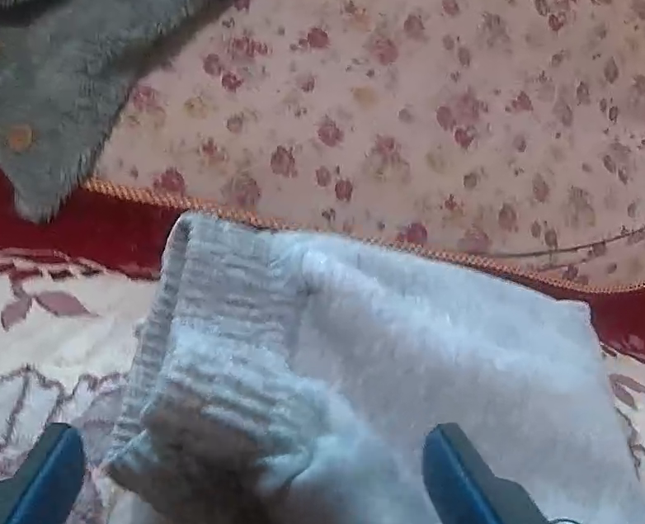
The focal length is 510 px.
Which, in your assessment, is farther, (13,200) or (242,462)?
(13,200)

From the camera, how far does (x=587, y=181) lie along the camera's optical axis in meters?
0.59

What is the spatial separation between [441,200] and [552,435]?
1.268ft

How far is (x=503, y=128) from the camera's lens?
56.6cm

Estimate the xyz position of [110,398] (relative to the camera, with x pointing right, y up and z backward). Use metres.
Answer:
(-0.130, -0.085, -0.286)

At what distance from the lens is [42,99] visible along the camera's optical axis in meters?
0.44

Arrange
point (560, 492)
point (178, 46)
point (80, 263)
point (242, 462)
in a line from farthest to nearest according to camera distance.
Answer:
point (178, 46) > point (80, 263) > point (560, 492) > point (242, 462)

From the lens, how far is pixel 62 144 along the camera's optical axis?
449mm

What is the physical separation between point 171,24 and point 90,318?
0.31m

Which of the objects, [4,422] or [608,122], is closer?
[4,422]

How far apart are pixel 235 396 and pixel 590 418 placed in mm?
166

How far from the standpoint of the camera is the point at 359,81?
0.53 metres

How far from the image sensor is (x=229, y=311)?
179mm

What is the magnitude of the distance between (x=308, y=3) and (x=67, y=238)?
1.191 feet

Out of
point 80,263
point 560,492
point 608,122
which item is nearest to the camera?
point 560,492

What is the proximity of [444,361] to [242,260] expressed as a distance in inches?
3.44

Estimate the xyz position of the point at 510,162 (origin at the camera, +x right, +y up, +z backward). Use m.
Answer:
(0.227, 0.118, -0.568)

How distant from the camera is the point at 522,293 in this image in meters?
0.27

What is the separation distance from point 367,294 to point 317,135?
1.177 feet

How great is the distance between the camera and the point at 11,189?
1.474ft

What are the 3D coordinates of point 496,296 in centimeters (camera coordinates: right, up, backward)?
(9.2, -1.7, -25.4)

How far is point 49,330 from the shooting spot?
337mm

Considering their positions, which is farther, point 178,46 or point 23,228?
point 178,46
